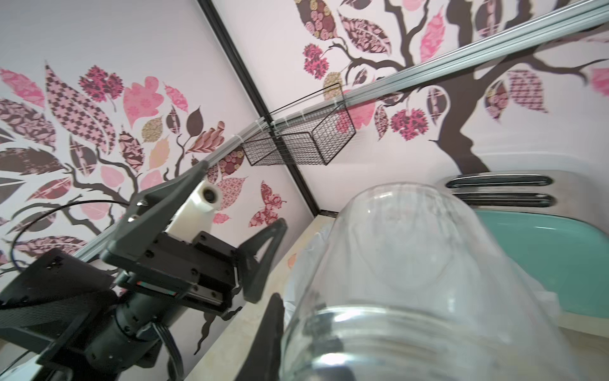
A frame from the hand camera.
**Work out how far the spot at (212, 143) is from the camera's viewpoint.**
27.9 in.

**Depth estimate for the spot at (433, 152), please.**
21.1 in.

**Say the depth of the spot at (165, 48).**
24.6 in.

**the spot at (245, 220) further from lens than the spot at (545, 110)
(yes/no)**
Yes.

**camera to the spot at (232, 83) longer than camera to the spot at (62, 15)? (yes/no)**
Yes.

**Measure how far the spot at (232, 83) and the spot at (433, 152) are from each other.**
25.9 in.

